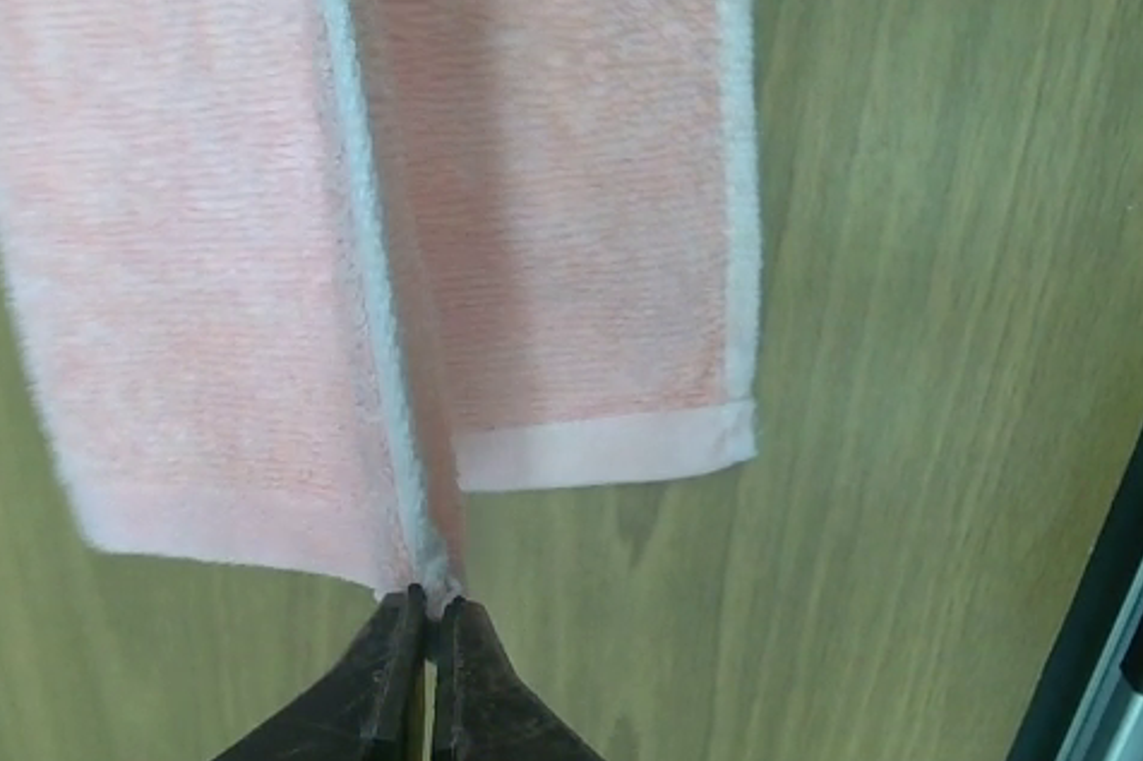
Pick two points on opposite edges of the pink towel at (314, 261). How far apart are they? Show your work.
Real span ≈ 17.5 cm
Endpoints: (1, 261), (757, 261)
Span in the image = 757 − 1 = 756 px
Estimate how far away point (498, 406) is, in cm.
21.9
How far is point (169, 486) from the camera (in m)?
0.239
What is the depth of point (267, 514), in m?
0.233
